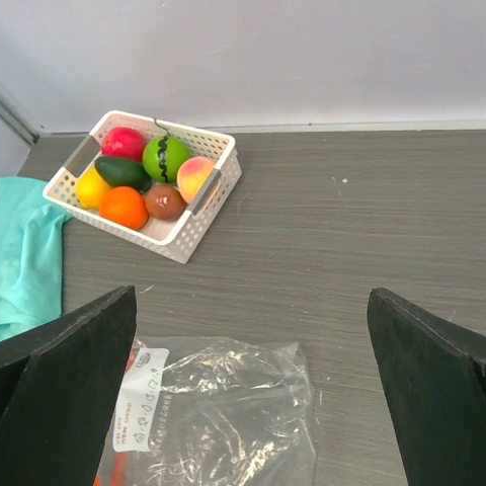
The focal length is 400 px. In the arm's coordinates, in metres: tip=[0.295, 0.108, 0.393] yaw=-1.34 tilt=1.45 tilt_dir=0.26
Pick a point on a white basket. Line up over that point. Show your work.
White basket: at (174, 240)
Where the gripper would land: (337, 434)
Gap right in the picture ≈ -0.194 m
Gap up in the picture ≈ 0.249 m
Picture right, in the arm's axes = (cos(yaw), sin(yaw)) = (cos(-1.34), sin(-1.34)) = (0.229, -0.973)
Picture up, in the arm's axes = (-sin(yaw), cos(yaw)) = (0.973, 0.229)
Move = gap right · picture right + gap up · picture up = -0.194 · (0.229, -0.973) + 0.249 · (0.973, 0.229) = (0.198, 0.246) m
Goal = tip + move = (0.295, 0.108) + (0.198, 0.246) = (0.493, 0.354) m
Distance to move = √(0.198² + 0.246²) = 0.316 m
Lined up to begin with (within 0.02 m)? 0.316 ≥ 0.02, so no
